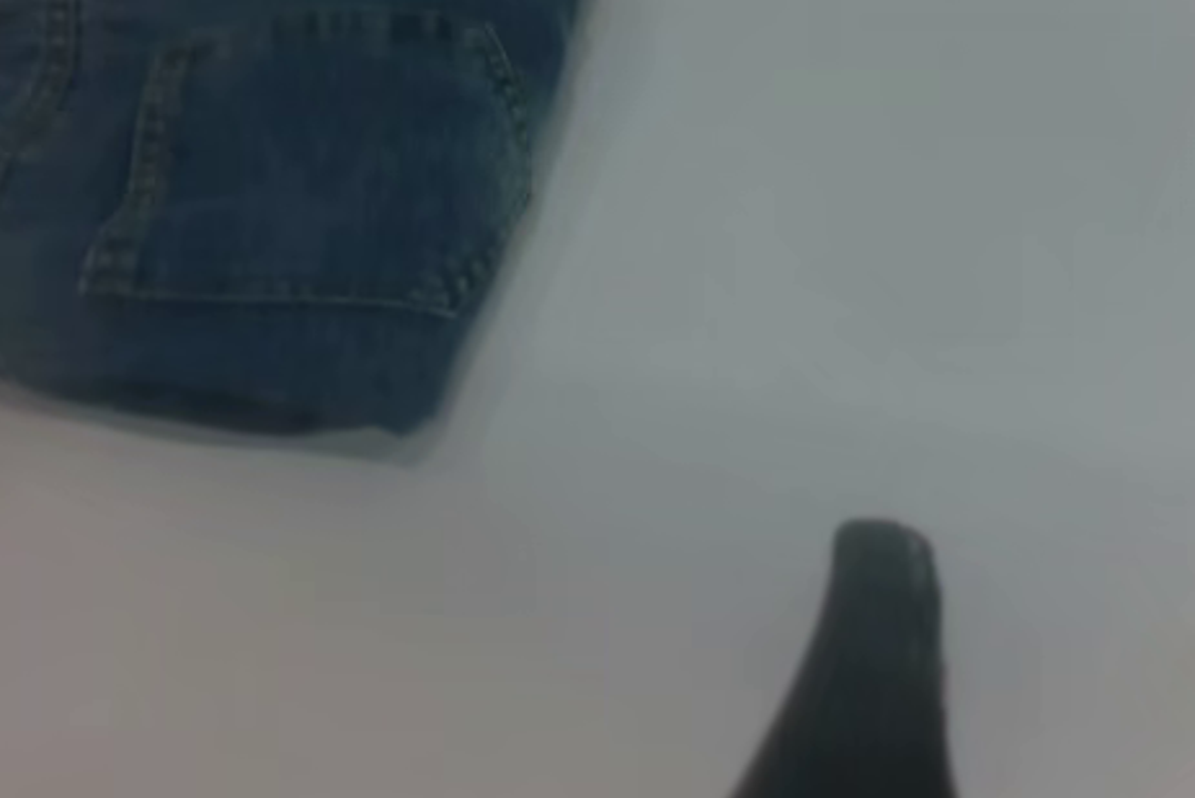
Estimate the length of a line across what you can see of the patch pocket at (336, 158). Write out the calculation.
Real size ≈ 12.4 cm
Endpoints: (132, 147), (527, 169)
Size in the image = √((527 − 132)² + (169 − 147)²) = 396 px
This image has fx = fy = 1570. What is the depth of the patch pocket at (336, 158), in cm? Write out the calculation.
Depth = focal length × real size / size in the image = 1570 × 12.4 / 396 = 49.2 cm
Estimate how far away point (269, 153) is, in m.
0.51
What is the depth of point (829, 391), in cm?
50.3
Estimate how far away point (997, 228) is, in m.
0.55
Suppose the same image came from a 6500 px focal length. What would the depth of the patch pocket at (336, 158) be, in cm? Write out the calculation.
Depth = focal length × real size / size in the image = 6500 × 12.4 / 396 = 203.5 cm
